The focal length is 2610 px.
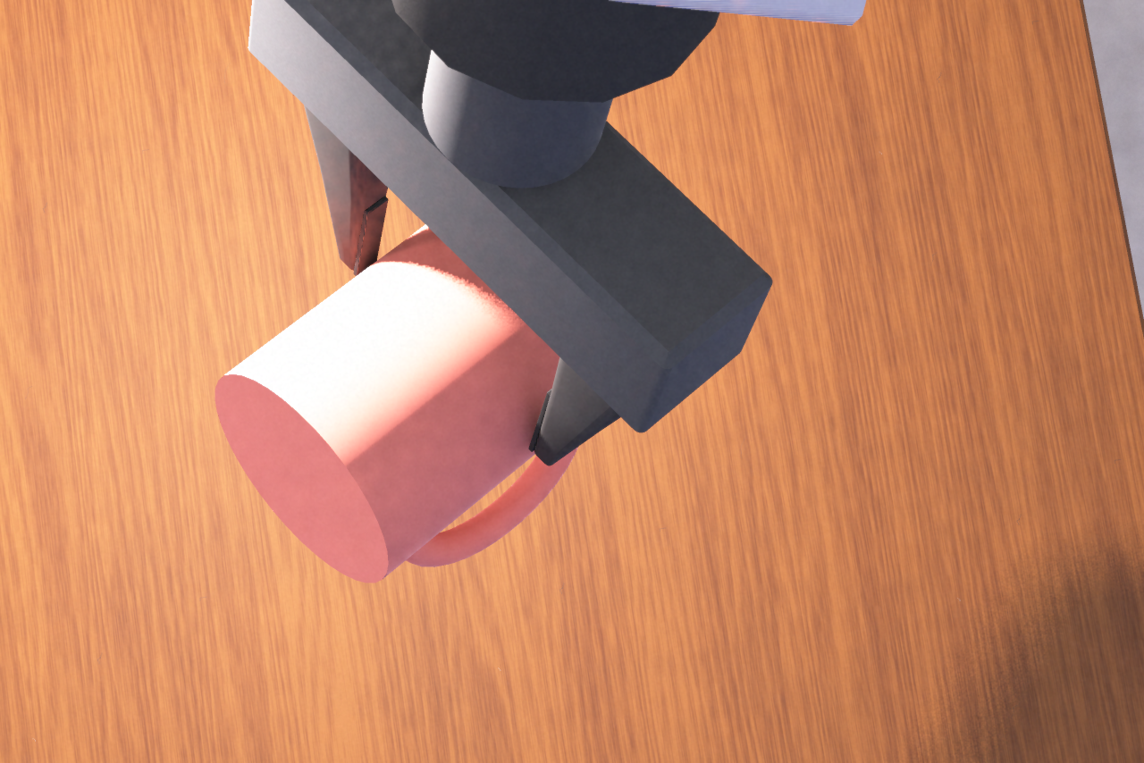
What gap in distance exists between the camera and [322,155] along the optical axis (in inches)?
27.50

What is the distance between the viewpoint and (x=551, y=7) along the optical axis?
52.2cm

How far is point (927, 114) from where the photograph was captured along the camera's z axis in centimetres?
102.5

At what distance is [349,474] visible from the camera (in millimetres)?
684

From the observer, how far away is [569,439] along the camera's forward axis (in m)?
0.695

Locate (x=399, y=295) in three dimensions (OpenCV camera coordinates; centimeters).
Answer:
(-4.7, -2.3, 70.8)

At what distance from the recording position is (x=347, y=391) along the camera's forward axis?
2.260 feet

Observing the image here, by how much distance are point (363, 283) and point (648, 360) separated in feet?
0.446

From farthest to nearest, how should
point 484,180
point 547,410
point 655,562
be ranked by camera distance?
point 655,562 > point 547,410 > point 484,180

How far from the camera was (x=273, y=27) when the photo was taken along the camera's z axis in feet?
2.123

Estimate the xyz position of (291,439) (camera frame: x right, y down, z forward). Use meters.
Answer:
(-0.075, 0.015, 0.700)

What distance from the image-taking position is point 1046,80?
102.7cm

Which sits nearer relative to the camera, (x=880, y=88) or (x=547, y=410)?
(x=547, y=410)

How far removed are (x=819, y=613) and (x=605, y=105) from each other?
16.91 inches

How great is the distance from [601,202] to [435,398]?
10.0 cm

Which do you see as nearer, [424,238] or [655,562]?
[424,238]

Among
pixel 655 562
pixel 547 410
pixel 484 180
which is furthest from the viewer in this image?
pixel 655 562

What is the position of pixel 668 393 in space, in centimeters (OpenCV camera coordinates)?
(2.3, 0.3, 62.1)

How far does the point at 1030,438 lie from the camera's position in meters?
1.004

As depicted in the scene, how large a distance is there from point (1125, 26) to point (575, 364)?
1200 mm

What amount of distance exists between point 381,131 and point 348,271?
378 millimetres

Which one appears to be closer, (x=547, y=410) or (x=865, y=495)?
(x=547, y=410)

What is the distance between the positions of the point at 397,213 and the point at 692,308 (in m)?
0.422
